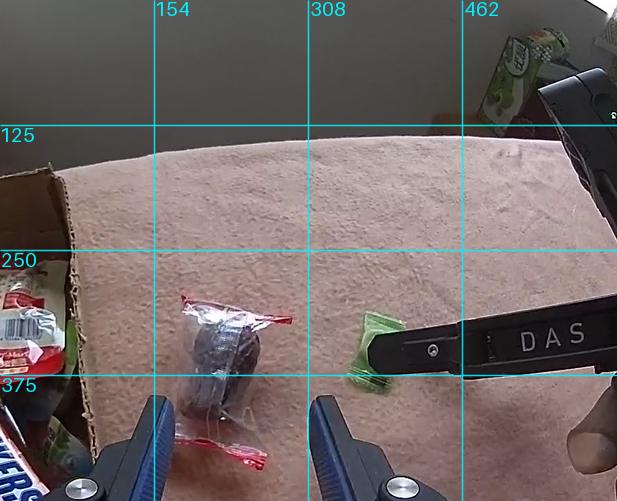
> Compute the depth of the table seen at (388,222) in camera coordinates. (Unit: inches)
11.7 inches
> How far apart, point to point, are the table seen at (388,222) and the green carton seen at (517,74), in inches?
32.9 inches
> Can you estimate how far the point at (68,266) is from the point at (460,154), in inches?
13.6 inches
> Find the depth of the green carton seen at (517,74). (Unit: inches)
34.4 inches
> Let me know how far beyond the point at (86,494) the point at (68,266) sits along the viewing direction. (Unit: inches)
5.7 inches
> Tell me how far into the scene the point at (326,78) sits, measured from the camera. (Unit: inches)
31.6 inches
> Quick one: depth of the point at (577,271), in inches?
12.5 inches
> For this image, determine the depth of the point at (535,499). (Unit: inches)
7.2 inches
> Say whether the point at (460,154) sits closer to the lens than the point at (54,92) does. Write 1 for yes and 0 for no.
1
